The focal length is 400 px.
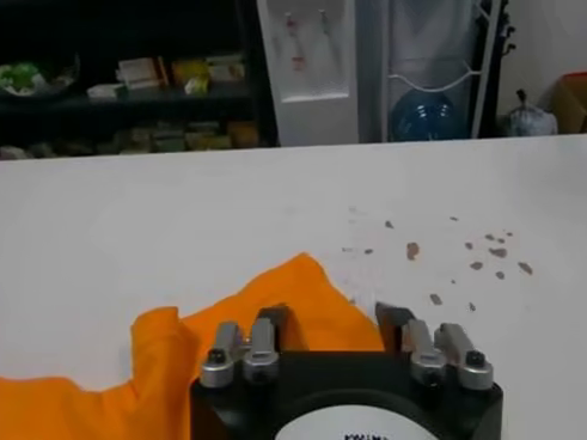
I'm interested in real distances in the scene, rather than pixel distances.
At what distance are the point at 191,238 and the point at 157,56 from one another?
61.02 inches

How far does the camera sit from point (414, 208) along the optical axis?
302mm

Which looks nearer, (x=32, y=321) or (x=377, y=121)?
(x=32, y=321)

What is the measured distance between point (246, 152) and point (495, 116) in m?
1.484

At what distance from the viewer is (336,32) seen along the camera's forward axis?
1.234 metres

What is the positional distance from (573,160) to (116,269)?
1.237ft

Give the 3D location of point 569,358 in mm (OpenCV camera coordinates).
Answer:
(140, 70, 191)

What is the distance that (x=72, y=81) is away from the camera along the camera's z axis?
5.579ft

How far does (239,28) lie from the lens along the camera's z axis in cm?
130.5

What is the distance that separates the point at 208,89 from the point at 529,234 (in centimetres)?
145.0

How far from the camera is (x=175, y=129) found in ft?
5.875

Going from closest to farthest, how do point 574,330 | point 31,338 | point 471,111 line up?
point 574,330
point 31,338
point 471,111

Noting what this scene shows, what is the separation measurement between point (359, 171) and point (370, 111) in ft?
4.640

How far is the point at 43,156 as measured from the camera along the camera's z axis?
1.891m

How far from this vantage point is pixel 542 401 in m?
0.178

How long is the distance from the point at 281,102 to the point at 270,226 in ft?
3.771

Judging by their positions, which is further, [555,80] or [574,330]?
[555,80]

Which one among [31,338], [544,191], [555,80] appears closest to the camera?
[31,338]

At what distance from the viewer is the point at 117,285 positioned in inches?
11.04

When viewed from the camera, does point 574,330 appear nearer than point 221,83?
Yes

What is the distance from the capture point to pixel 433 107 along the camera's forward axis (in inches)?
56.24

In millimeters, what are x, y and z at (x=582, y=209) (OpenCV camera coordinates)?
(210, -7, 274)

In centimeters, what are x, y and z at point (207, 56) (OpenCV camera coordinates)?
(-34.6, -65.8, 162.0)
